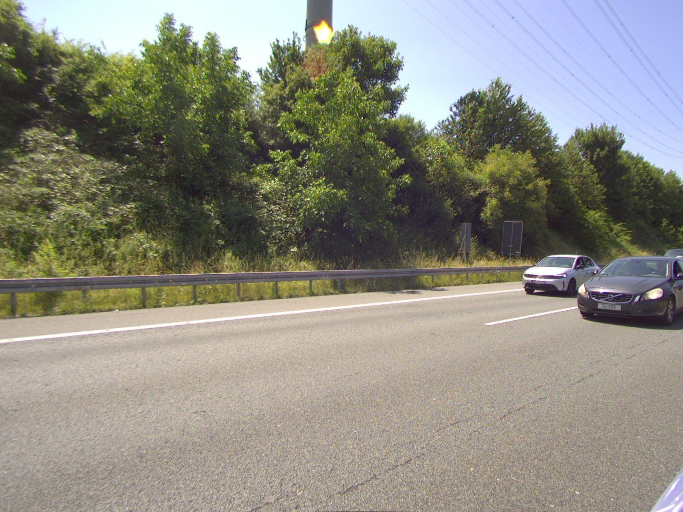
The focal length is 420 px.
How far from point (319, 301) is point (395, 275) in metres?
5.49

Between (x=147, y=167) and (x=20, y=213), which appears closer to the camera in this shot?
(x=20, y=213)

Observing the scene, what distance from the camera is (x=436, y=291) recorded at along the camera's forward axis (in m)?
15.6

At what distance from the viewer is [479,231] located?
30.5 metres

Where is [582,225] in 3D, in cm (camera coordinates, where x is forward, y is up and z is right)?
(3989, 286, 2339)

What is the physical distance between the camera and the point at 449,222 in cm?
2668

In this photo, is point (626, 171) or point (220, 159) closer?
point (220, 159)

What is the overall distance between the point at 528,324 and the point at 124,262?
1190 cm

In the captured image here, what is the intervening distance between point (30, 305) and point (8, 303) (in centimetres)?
40

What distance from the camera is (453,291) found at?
15.9 meters

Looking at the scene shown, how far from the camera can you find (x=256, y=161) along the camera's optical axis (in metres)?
24.5

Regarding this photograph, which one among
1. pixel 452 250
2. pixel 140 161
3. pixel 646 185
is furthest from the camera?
pixel 646 185

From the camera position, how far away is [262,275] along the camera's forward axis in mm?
13683

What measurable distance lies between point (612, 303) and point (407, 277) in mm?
9970

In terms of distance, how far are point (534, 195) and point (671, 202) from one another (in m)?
55.1

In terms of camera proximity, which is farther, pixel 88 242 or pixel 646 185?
pixel 646 185

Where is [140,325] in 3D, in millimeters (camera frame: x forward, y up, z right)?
(8346, -1282, -3838)

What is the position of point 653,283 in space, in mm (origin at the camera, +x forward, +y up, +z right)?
(8611, -569, 6584)

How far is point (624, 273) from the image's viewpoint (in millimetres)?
10816

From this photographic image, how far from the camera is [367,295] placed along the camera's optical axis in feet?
46.2

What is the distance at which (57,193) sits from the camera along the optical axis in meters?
14.9

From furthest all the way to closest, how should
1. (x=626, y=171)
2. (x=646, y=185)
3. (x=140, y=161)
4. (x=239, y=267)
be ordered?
(x=646, y=185) > (x=626, y=171) > (x=140, y=161) > (x=239, y=267)

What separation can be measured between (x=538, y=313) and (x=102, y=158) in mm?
17357
